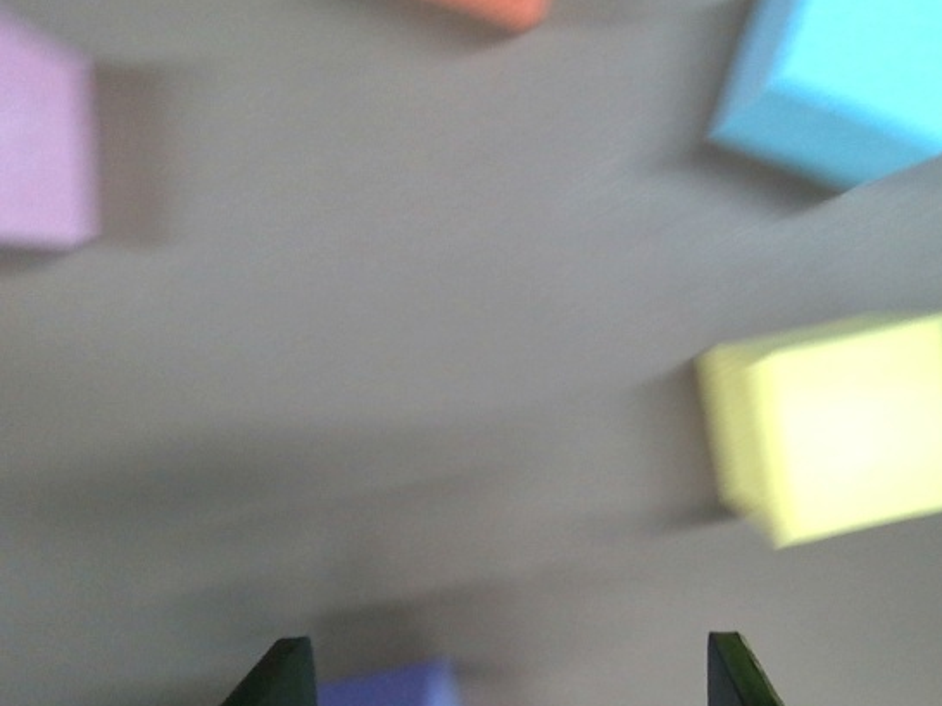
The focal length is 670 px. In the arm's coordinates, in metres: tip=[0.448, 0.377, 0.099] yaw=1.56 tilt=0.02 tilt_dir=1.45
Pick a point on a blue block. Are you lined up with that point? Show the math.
Blue block: pixel (856, 81)
Going straight down, the gripper lands at: (520, 523)
Error right in the image ≈ 0.100 m
Error up in the image ≈ 0.147 m
Image right, in the arm's axes = (cos(yaw), sin(yaw)) = (cos(1.56), sin(1.56)) = (0.011, 1.000)
Image up, in the arm's axes = (-sin(yaw), cos(yaw)) = (-1.000, 0.011)
Move = error right × image right + error up × image up = 0.100 × (0.011, 1.000) + 0.147 × (-1.000, 0.011) = (-0.146, 0.102) m
Goal = tip + move = (0.448, 0.377) + (-0.146, 0.102) = (0.302, 0.479) m
Distance to move = √((-0.146)² + 0.102²) = 0.178 m
Lined up (within 0.02 m)? 0.178 ≥ 0.02, so no
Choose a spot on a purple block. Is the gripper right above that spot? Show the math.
Purple block: pixel (47, 116)
Going straight down, the gripper lands at: (520, 523)
Error right in the image ≈ -0.158 m
Error up in the image ≈ 0.150 m
Image right, in the arm's axes = (cos(yaw), sin(yaw)) = (cos(1.56), sin(1.56)) = (0.011, 1.000)
Image up, in the arm's axes = (-sin(yaw), cos(yaw)) = (-1.000, 0.011)
Move = error right × image right + error up × image up = -0.158 × (0.011, 1.000) + 0.150 × (-1.000, 0.011) = (-0.152, -0.156) m
Goal = tip + move = (0.448, 0.377) + (-0.152, -0.156) = (0.296, 0.221) m
Distance to move = √((-0.152)² + (-0.156)²) = 0.218 m
Lined up (within 0.02 m)? 0.218 ≥ 0.02, so no
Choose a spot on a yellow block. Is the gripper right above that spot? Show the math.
Yellow block: pixel (841, 425)
Going straight down, the gripper lands at: (520, 523)
Error right in the image ≈ 0.100 m
Error up in the image ≈ 0.047 m
Image right, in the arm's axes = (cos(yaw), sin(yaw)) = (cos(1.56), sin(1.56)) = (0.011, 1.000)
Image up, in the arm's axes = (-sin(yaw), cos(yaw)) = (-1.000, 0.011)
Move = error right × image right + error up × image up = 0.100 × (0.011, 1.000) + 0.047 × (-1.000, 0.011) = (-0.046, 0.101) m
Goal = tip + move = (0.448, 0.377) + (-0.046, 0.101) = (0.402, 0.478) m
Distance to move = √((-0.046)² + 0.101²) = 0.111 m
Lined up (within 0.02 m)? 0.111 ≥ 0.02, so no
